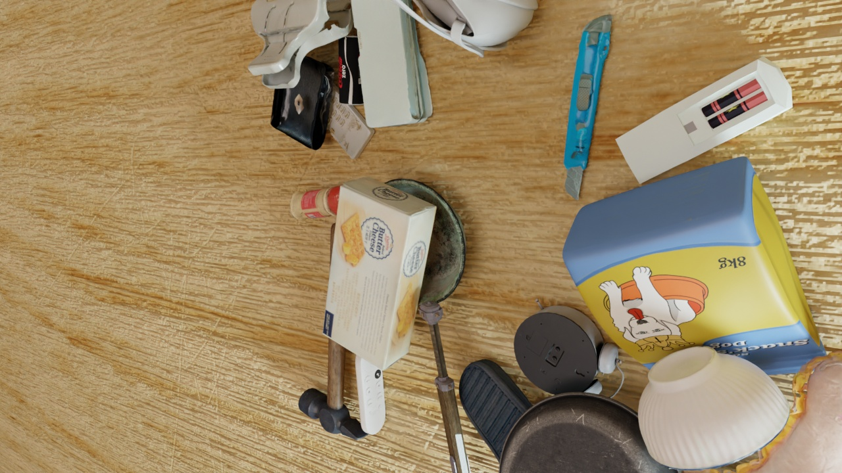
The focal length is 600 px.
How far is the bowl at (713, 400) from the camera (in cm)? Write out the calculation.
Edges: (637, 408), (789, 408)
True size across the line of sight ≈ 12.7 cm
Apparent size = 789 - 637 = 152 px
Distance = focal length · true size / apparent size = 600 · 12.7 / 152 = 50.1 cm
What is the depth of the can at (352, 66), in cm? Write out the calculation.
Edges: (346, 36), (351, 105)
True size across the line of sight ≈ 8.4 cm
Apparent size = √((351 - 346)² + (105 - 36)²) = 69 px
Distance = focal length · true size / apparent size = 600 · 8.4 / 69 = 73.0 cm
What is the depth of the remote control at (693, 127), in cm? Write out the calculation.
Edges: (624, 159), (786, 79)
True size across the line of sight ≈ 15.8 cm
Apparent size = √((786 - 624)² + (159 - 79)²) = 181 px
Distance = focal length · true size / apparent size = 600 · 15.8 / 181 = 52.4 cm
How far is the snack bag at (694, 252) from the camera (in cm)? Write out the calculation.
Edges: (712, 164), (787, 374)
True size across the line of sight ≈ 19.9 cm
Apparent size = √((787 - 712)² + (374 - 164)²) = 223 px
Distance = focal length · true size / apparent size = 600 · 19.9 / 223 = 53.5 cm
